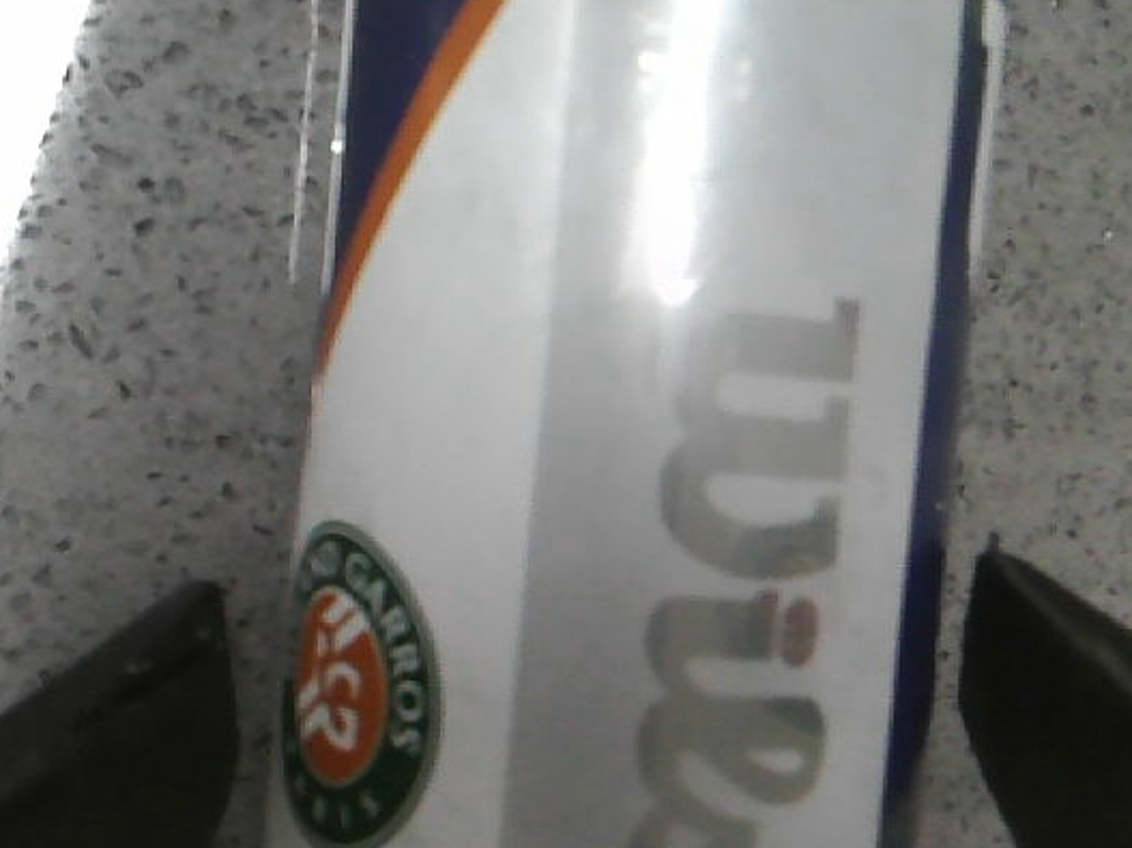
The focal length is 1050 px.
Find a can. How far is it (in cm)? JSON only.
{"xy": [613, 602], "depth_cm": 8.0}
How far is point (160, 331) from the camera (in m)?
0.141
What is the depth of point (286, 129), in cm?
14.5
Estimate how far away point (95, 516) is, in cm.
13.9
